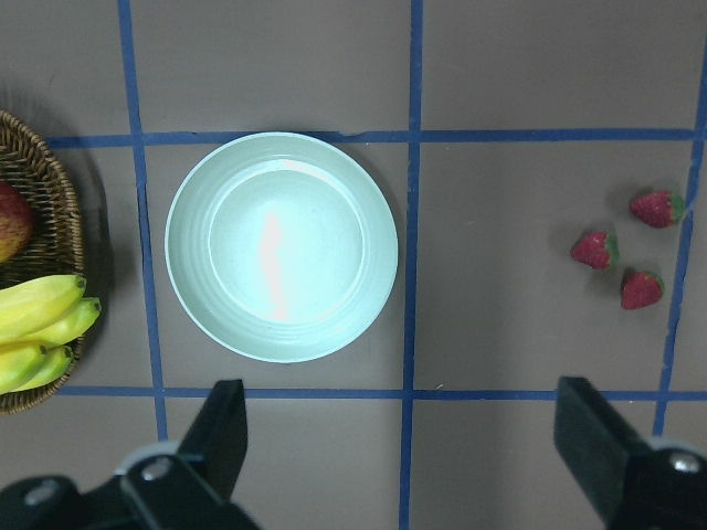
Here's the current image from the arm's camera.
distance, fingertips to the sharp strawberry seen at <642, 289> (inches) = 13.9
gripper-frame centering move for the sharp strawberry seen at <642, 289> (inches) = right 8.6, down 1.6
